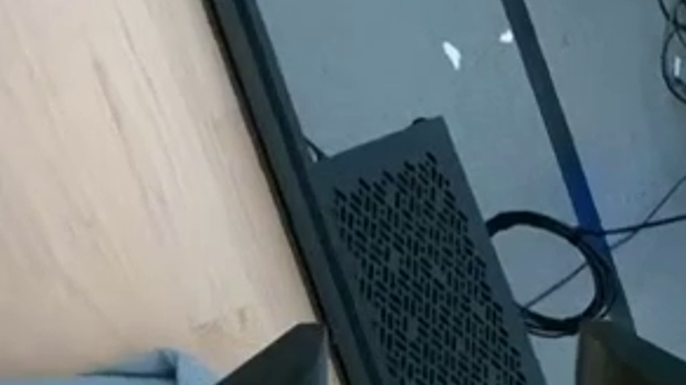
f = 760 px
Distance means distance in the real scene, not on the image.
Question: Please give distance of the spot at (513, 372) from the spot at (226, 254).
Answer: 53.0 cm

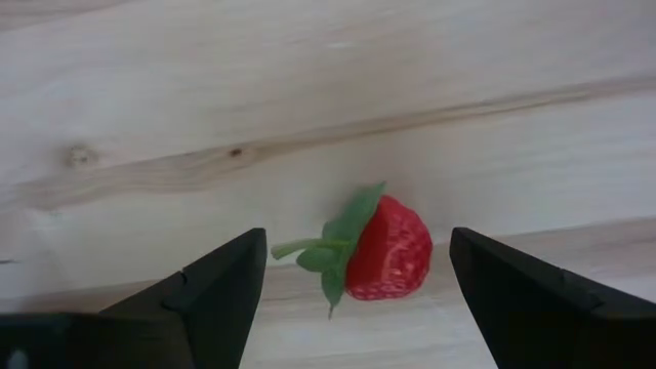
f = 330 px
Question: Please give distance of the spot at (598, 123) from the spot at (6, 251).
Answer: 21.9 cm

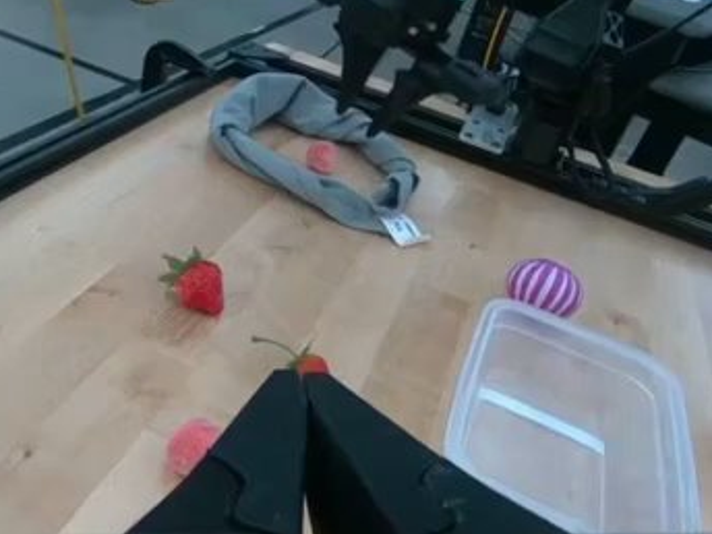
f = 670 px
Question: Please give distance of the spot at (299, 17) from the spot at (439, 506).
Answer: 465.8 cm

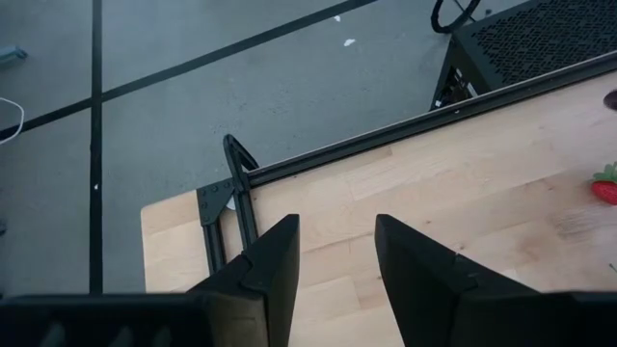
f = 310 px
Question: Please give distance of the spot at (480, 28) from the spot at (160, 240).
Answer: 90.0 cm

